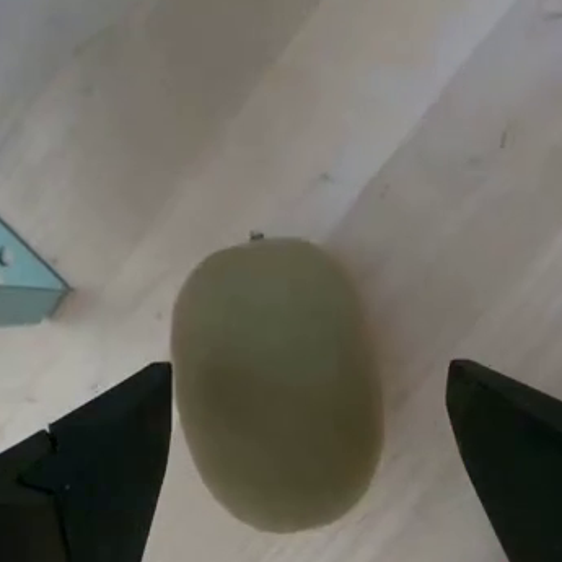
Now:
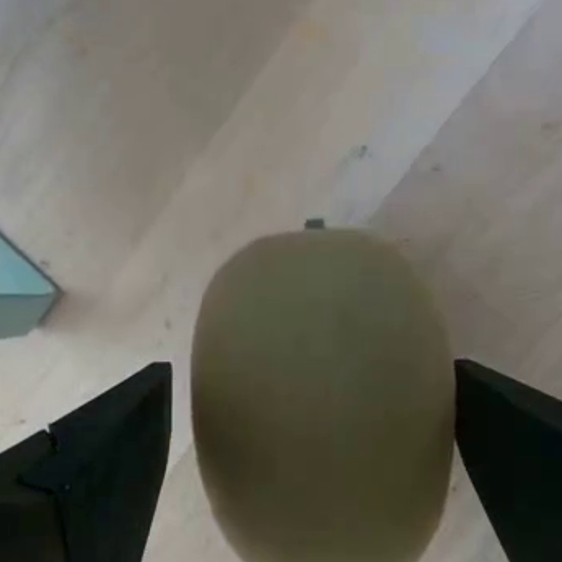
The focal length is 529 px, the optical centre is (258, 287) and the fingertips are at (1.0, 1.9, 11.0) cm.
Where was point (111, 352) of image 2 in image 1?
[110, 341]
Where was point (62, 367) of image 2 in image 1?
[69, 353]
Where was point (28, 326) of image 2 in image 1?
[39, 317]
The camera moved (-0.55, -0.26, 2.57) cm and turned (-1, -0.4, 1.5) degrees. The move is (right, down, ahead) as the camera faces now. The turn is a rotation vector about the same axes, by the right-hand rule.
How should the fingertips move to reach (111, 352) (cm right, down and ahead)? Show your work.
Same point in image 1: (110, 341)
Lens distortion: small
Corrected for the turn = (110, 341) rotated by (1, 0.4, -1.5) degrees = (116, 335)
Parallax in y = 335 − 352 = -17 px
Pixels from centre = 335 − 287 = 48 px
Depth = (focal length × move down − pixels from centre × move ahead) ÷ parallax = (529 × (-0.26) − 48 × 2.57) ÷ (-17) = (-137.54 − 123.36) ÷ (-17) = -260.9 ÷ (-17) = 15.3 cm
Right of the camera = (x − centre x) × depth ÷ focal length = (111 − 258) × 15.3 ÷ 529 = -4.3 cm
Down from the camera = (y − centre y) × depth ÷ focal length = (352 − 287) × 15.3 ÷ 529 = 1.9 cm
From the fingertips = (right, down, depth) − fingertips = (-4.3, 1.9, 15.3) − (1.0, 1.9, 11.0) = (-5.3, 0.0, 4.3) cm
Between the fingers? no
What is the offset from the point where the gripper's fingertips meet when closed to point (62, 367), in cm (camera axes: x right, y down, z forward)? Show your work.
Same point in image 1: (69, 353)
Lens distortion: small
Corrected for the turn = (69, 353) rotated by (1, 0.4, -1.5) degrees = (75, 348)
Parallax in y = 348 − 367 = -19 px
Pixels from centre = 348 − 287 = 61 px
Depth = (focal length × move down − pixels from centre × move ahead) ÷ parallax = (529 × (-0.26) − 61 × 2.57) ÷ (-19) = (-137.54 − 156.77) ÷ (-19) = -294.31 ÷ (-19) = 15.5 cm
Right of the camera = (x − centre x) × depth ÷ focal length = (62 − 258) × 15.5 ÷ 529 = -5.7 cm
Down from the camera = (y − centre y) × depth ÷ focal length = (367 − 287) × 15.5 ÷ 529 = 2.3 cm
From the fingertips = (right, down, depth) − fingertips = (-5.7, 2.3, 15.5) − (1.0, 1.9, 11.0) = (-6.7, 0.4, 4.5) cm
Between the fingers? no
